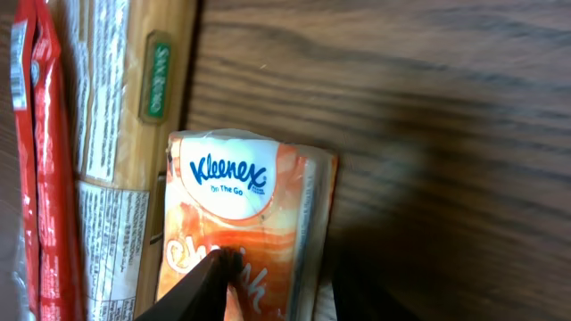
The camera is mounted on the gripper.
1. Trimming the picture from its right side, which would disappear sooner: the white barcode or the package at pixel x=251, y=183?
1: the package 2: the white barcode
1
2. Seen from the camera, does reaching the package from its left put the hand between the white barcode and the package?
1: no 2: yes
2
